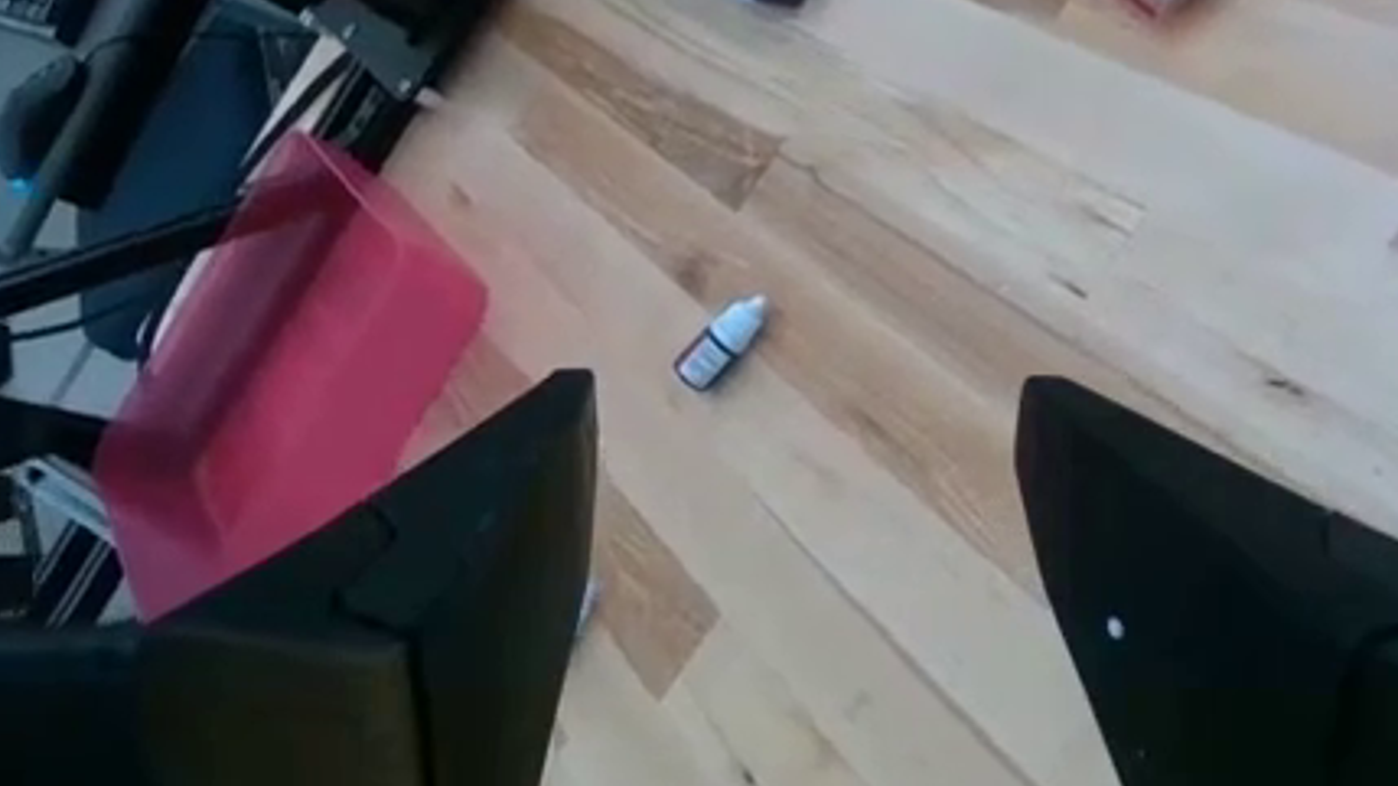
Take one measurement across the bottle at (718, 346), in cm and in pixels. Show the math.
Actual size ≈ 4.9 cm
Edge pixels: (685, 383), (762, 299)
Apparent size = sqrt((762 - 685)^2 + (383 - 299)^2) = 114 px
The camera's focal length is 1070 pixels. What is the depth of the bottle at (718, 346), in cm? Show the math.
Depth = focal length * actual size / apparent size = 1070 * 4.9 / 114 = 46.0 cm
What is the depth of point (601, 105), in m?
0.580
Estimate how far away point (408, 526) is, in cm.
7.1
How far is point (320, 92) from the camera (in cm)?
77.5
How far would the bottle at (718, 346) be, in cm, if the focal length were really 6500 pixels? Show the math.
Depth = focal length * actual size / apparent size = 6500 * 4.9 / 114 = 279.4 cm
